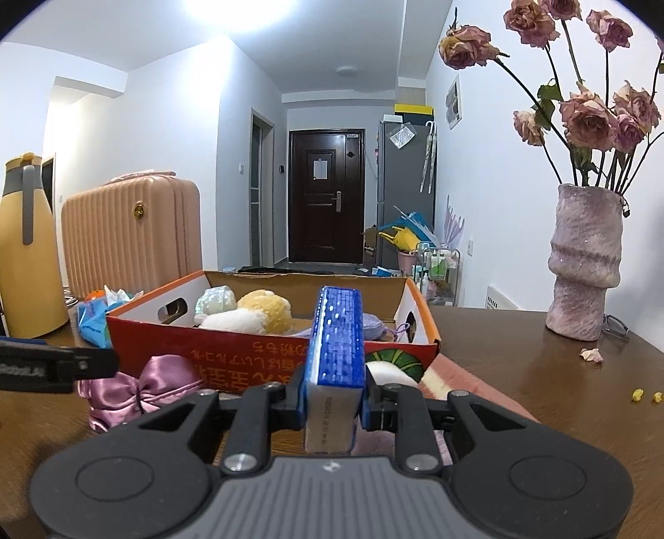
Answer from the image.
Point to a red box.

<249, 353>

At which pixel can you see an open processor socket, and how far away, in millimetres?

The camera can't see the open processor socket from here.

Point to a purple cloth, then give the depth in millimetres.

<374, 324>, 279 mm

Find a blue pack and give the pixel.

<336, 344>

